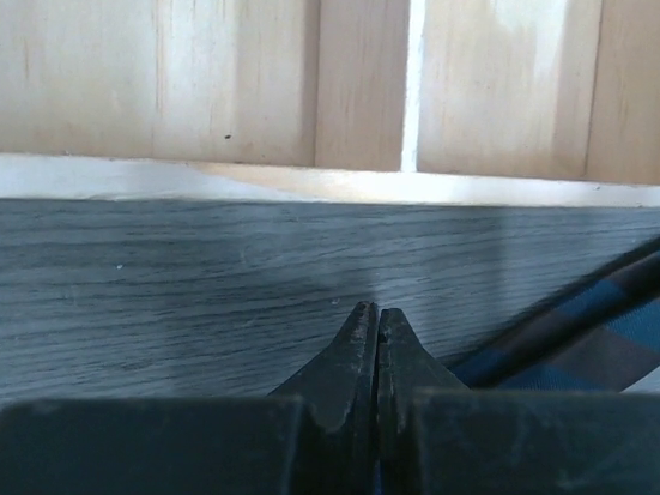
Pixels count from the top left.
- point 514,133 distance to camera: 0.167 metres
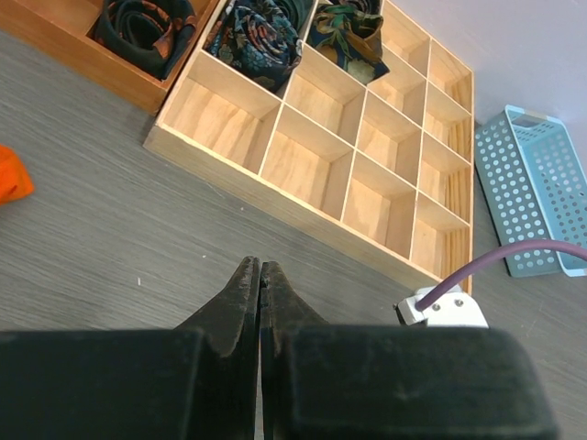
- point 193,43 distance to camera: 0.413 metres
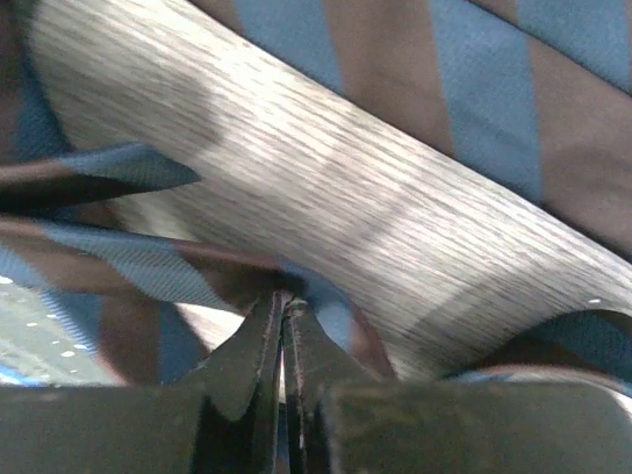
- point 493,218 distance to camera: 0.139 metres
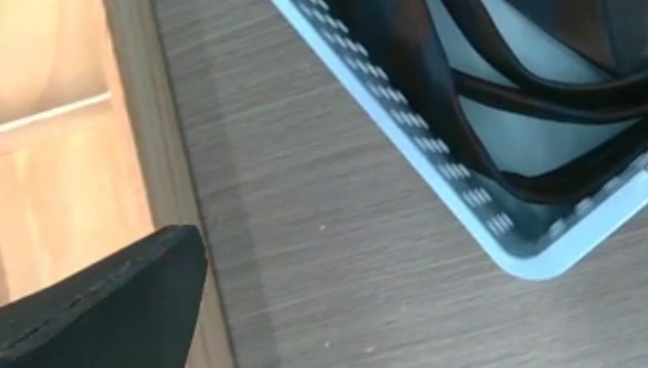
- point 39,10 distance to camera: 0.455 metres
